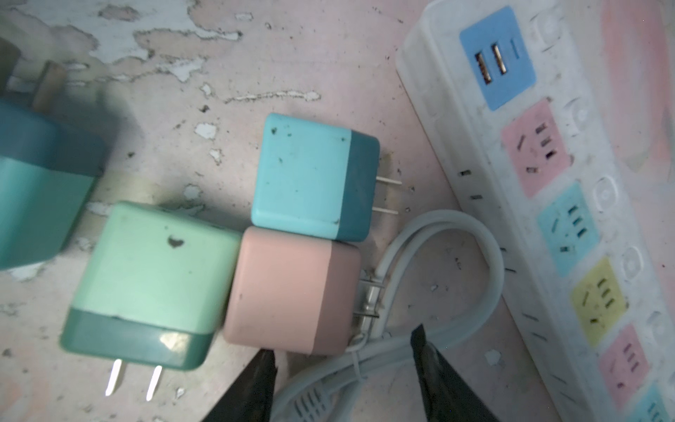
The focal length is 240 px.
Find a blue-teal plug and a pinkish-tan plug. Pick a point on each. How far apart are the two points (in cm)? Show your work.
Blue-teal plug: at (314, 174), depth: about 9.0 cm
Pinkish-tan plug: at (293, 288), depth: about 8.8 cm
Difference across the image: about 4.1 cm
Depth difference = 9.0 - 8.8 = 0.2 cm
Distance = sqrt(difference across the image^2 + depth difference^2) = sqrt(4.1^2 + 0.2^2) = 4.1 cm
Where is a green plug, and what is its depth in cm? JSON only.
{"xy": [153, 277], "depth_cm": 7.6}
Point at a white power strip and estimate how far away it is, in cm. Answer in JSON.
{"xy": [548, 219], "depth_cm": 11.6}
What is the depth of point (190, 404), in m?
0.10
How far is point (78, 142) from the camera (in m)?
0.08
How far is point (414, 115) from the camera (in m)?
0.13
